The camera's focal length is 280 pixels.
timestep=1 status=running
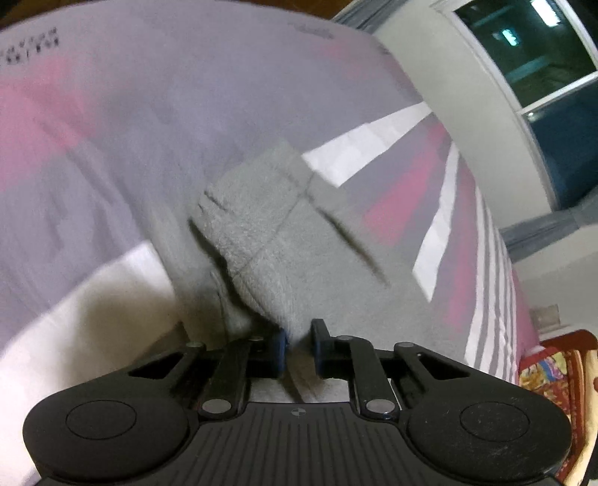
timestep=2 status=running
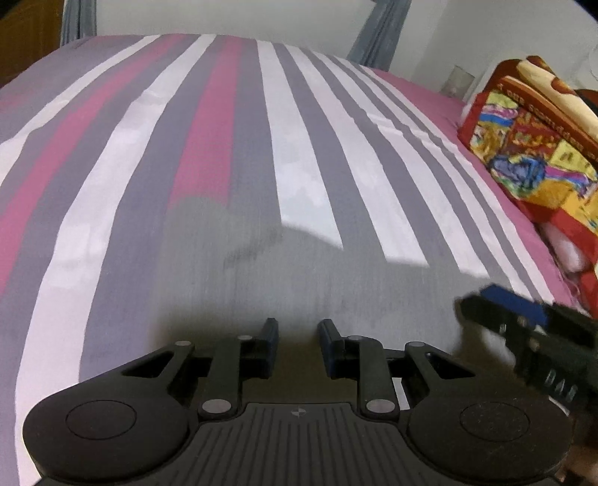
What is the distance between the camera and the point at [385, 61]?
144 centimetres

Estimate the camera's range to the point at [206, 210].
24 centimetres

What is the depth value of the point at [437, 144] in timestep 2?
54 centimetres

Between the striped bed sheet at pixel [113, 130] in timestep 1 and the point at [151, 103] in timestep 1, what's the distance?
5 centimetres

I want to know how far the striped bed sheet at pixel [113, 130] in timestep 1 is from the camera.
15 centimetres

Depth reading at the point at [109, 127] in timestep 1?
15 centimetres

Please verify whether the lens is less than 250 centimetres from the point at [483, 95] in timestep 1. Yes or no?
yes

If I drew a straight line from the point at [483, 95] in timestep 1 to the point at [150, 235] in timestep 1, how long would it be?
210 centimetres

